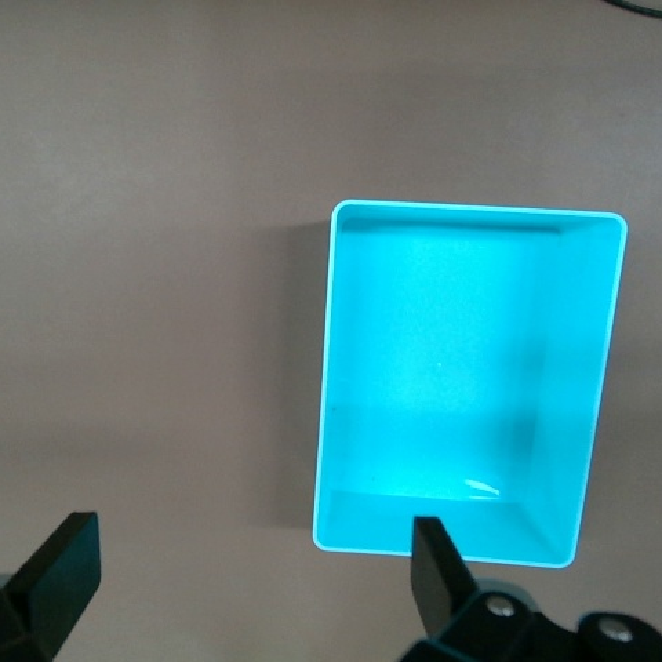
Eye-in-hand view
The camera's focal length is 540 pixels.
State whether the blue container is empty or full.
empty
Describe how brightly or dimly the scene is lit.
moderately lit, with soft shadows
does the gripper need to shift right to line up with the bin @ (457, 359)
Yes.
Still short of the bin @ (457, 359) after the jaws advance 220 mm straight ahead?
Yes.
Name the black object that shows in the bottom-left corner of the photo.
a gripper finger
